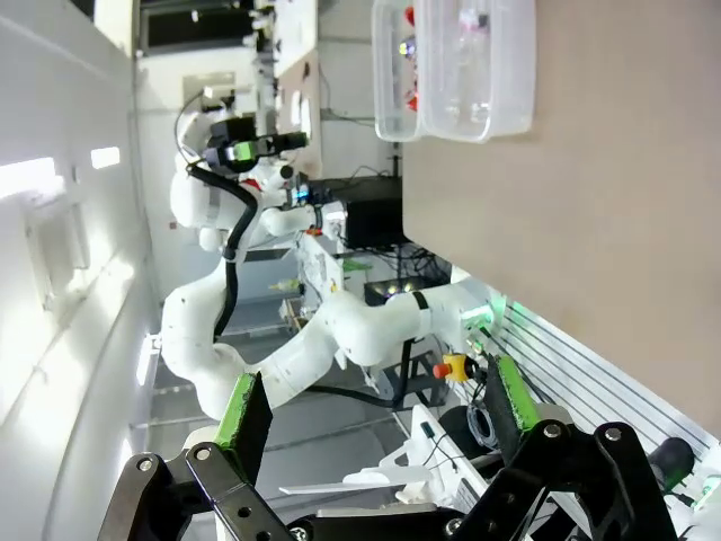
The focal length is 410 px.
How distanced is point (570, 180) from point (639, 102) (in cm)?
16.4

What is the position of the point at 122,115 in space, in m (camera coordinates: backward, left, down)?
(-4.386, 3.070, -2.120)

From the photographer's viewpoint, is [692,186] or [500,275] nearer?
[692,186]

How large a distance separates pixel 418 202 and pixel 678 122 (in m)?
0.685

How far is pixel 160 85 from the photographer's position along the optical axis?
16.145 ft

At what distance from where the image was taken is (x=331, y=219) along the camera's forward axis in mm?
2004

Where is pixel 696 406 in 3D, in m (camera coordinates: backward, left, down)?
(-0.353, -0.400, 0.150)

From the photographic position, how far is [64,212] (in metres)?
2.588

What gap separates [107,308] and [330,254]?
2.460 m

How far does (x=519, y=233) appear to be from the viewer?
2.125ft

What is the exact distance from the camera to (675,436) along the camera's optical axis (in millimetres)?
498

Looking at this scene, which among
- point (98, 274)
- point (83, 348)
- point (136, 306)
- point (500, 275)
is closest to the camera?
point (500, 275)

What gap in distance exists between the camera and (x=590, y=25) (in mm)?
405

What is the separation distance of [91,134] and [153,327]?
2.633m

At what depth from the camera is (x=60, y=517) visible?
5.413 feet

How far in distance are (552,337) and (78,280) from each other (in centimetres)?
332.7

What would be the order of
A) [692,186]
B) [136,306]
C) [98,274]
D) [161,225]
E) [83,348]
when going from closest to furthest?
[692,186], [83,348], [98,274], [136,306], [161,225]

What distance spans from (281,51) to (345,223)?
4.524 ft

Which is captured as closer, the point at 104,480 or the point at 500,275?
the point at 500,275

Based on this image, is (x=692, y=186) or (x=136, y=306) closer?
(x=692, y=186)

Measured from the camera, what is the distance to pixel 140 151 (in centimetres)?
503.5

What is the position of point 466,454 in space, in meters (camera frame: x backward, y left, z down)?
(-1.075, -0.305, 0.499)

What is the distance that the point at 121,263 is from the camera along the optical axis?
3.875m
